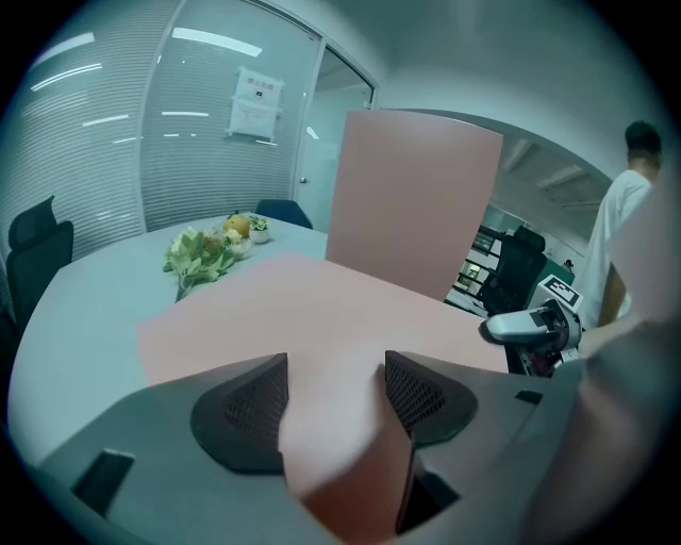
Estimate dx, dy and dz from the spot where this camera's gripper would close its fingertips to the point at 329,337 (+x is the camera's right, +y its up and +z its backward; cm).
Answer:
(-1.5, 0.8, -0.3)

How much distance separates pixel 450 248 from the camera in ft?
0.688

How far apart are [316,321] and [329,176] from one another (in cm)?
229.0

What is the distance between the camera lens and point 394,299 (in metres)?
0.141

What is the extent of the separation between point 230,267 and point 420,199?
39.2cm

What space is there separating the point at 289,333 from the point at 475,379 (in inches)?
4.40

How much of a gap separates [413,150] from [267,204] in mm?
1039

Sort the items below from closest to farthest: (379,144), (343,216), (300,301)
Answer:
1. (300,301)
2. (379,144)
3. (343,216)

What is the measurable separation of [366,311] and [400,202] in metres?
0.182

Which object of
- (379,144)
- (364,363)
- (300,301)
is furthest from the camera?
(379,144)

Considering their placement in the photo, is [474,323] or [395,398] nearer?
[395,398]

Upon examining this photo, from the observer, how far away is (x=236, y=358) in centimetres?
9.5

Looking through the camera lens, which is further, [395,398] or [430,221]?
[430,221]

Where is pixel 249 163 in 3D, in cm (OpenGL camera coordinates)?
(-62.2, 78.5, -90.2)

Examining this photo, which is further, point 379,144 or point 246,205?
point 246,205

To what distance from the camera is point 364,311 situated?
0.131m

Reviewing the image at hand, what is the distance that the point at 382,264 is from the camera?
0.902ft

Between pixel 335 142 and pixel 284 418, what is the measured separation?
241.7 centimetres

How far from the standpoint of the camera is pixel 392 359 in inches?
3.38

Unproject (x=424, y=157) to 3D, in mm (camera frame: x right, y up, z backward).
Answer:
(120, 168, -181)

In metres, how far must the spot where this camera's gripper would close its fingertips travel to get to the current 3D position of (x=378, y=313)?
0.038

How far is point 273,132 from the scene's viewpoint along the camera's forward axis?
35.47 inches

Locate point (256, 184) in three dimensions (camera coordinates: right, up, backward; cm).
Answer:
(-60.6, 67.6, -102.4)

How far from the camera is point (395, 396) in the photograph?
0.077 m

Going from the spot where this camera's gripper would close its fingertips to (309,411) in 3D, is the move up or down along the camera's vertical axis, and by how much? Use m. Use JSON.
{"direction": "down", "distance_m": 0.023}

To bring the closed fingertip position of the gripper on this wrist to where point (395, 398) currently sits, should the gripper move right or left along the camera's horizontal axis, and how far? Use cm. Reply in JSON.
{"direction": "right", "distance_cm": 2.4}

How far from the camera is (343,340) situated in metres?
0.112
